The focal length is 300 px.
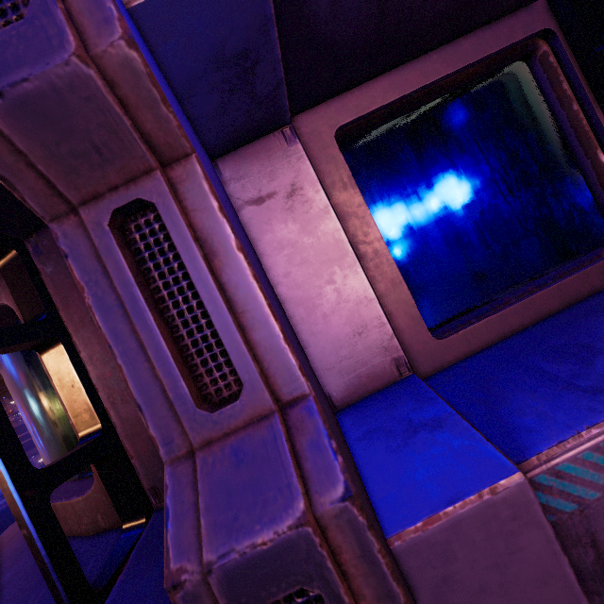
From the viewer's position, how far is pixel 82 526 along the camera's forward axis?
151 cm

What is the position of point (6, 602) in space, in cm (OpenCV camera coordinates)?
(-139, 141, 142)

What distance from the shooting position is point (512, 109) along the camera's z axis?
1.63 meters

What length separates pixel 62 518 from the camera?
5.29ft

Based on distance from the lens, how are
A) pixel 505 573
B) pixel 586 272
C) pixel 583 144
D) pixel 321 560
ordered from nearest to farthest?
pixel 321 560 → pixel 505 573 → pixel 586 272 → pixel 583 144

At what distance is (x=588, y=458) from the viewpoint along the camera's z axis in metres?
0.90

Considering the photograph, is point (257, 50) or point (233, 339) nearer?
point (233, 339)

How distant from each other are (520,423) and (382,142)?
4.69 feet

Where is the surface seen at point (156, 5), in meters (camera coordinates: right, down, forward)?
(-0.38, -0.77, 0.79)

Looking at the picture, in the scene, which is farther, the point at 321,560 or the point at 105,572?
the point at 105,572

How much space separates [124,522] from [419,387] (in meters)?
1.42

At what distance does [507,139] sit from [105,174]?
6.27 feet

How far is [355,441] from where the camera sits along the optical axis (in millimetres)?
1100

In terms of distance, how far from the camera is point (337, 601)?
57cm

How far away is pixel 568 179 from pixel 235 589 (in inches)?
88.4

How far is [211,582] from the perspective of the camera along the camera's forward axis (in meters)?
0.57

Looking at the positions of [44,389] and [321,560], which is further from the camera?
[44,389]

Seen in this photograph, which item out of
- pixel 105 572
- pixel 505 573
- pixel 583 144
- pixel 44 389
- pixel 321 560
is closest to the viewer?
pixel 321 560

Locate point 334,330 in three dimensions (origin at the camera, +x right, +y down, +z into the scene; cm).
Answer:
(14, 12, 130)

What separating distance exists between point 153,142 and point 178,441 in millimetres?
716

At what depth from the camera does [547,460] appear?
2.93 ft

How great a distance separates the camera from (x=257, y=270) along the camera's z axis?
0.86m

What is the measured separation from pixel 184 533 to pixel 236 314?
18.7 inches
